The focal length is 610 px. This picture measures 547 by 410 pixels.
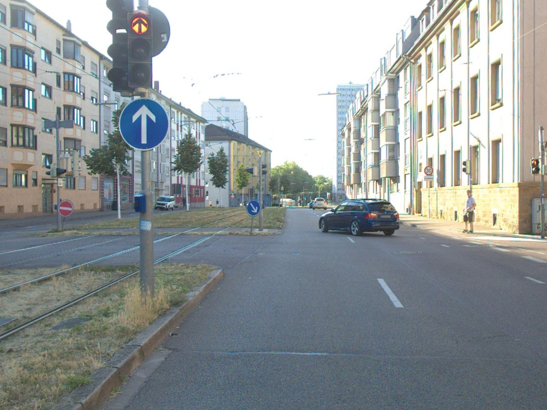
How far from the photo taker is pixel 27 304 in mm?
8768

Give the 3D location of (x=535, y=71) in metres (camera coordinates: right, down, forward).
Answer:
(10.76, -5.23, 24.52)

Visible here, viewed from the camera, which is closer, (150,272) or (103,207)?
(150,272)

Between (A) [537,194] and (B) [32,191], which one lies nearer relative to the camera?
(A) [537,194]

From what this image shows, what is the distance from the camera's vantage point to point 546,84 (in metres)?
24.5

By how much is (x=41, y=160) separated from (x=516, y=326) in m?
48.8

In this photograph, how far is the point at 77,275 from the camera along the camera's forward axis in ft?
38.9

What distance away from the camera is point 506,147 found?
26.2m

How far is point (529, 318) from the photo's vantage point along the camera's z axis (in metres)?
7.74

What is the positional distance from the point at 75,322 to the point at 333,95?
36673 millimetres

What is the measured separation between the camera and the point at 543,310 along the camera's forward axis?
828 cm

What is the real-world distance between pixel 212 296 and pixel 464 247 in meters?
11.3

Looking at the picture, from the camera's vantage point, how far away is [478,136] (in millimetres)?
30163

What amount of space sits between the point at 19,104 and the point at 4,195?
6552 millimetres

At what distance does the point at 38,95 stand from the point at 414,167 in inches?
1192

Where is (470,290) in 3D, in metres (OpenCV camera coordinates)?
(3.32, 1.37, 10.18)

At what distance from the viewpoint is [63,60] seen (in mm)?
55344

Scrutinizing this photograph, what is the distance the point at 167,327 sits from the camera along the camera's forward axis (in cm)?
678

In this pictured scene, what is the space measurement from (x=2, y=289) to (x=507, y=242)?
16298 millimetres

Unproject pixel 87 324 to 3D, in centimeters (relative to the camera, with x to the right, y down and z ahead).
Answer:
(-201, 124, 681)

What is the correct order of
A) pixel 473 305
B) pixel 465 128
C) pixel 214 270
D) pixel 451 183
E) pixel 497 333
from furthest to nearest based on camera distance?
pixel 451 183 > pixel 465 128 > pixel 214 270 > pixel 473 305 > pixel 497 333

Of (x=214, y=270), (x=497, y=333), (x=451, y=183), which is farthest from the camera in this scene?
(x=451, y=183)
